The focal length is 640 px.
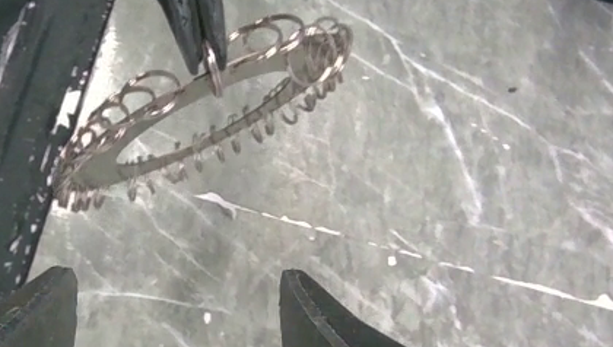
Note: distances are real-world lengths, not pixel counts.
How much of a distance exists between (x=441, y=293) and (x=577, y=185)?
0.138 meters

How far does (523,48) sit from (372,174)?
0.532ft

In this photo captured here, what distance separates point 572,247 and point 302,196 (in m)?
0.207

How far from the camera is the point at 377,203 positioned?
0.493 m

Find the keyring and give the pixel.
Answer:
[210,107]

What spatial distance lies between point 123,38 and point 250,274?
208mm

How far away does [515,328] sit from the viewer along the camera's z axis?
49.1 cm

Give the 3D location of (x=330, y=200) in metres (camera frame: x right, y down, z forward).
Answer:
(0.016, 0.021, 0.487)

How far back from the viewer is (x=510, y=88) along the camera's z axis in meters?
0.533

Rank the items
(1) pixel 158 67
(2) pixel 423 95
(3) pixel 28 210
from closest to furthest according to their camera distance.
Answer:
(3) pixel 28 210
(1) pixel 158 67
(2) pixel 423 95

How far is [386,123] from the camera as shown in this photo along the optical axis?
50.8cm

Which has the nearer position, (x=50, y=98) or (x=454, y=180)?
(x=50, y=98)

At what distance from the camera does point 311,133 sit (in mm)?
495

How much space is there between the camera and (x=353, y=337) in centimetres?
10.0

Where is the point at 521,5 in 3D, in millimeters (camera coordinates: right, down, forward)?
(169, -134, 551)

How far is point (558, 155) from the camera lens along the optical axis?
0.528m

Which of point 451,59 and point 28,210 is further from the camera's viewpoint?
point 451,59

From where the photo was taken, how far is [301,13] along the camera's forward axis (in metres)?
0.515
